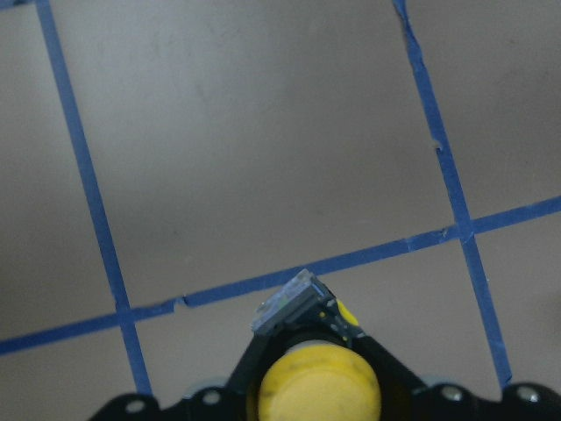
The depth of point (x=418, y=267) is 278 millimeters.
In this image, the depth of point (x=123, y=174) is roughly 286 millimeters.
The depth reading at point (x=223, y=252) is 283 millimeters.
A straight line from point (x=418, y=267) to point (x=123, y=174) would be 215 millimeters long.
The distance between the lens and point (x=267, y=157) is 282 millimeters.
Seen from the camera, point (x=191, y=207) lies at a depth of 284 millimeters.
